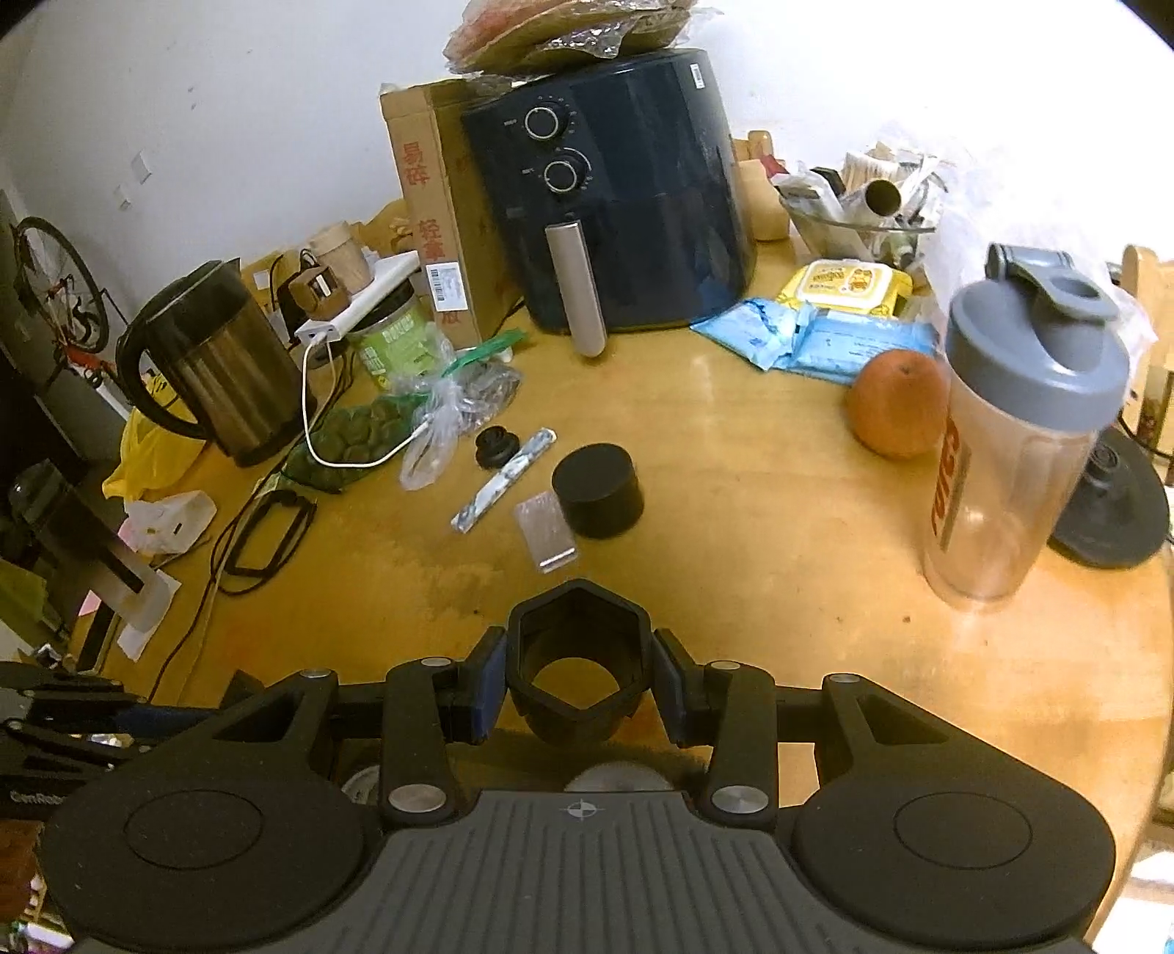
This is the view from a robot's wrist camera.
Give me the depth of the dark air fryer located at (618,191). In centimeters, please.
about 44.2 cm

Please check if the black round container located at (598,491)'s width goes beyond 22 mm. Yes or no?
yes

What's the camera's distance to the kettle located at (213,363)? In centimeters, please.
about 56.5 cm

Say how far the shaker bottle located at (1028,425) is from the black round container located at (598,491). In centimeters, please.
about 26.1 cm

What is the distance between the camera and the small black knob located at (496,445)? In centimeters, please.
about 47.2 cm

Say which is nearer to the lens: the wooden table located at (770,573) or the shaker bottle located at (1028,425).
the shaker bottle

